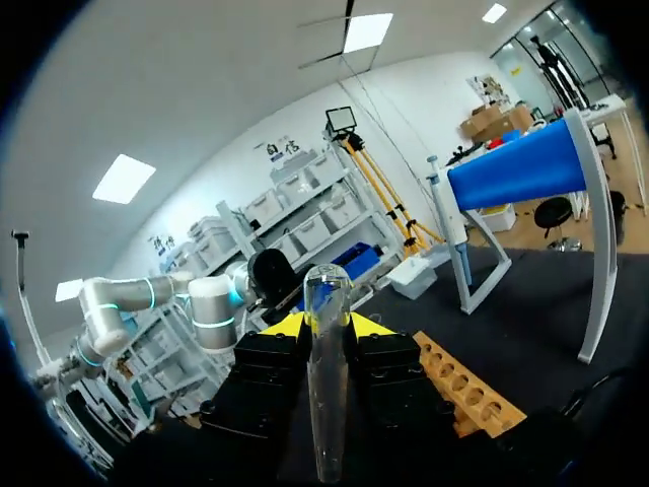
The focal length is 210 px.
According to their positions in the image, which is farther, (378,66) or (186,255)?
(378,66)

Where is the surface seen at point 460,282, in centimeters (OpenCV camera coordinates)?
(24.8, 8.6, 34.1)

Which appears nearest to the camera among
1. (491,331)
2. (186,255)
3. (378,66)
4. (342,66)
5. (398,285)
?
(491,331)

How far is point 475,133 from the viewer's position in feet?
7.502

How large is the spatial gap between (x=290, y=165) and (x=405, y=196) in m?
1.408

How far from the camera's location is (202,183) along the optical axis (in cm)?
229.7

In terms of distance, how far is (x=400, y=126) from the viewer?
2468mm

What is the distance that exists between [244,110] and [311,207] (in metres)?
1.374

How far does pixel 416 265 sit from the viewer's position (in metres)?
0.569

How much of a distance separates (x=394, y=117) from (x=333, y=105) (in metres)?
0.843

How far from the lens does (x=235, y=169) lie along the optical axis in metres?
2.325

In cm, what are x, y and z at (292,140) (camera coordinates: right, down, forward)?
(-43.7, -115.8, 236.6)

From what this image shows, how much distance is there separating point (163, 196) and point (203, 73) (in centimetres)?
179.2

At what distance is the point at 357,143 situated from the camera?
188.6 cm

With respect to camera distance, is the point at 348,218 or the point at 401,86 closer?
the point at 348,218

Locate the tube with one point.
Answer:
(327, 386)

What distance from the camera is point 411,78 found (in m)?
2.489

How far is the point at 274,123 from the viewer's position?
7.710 ft
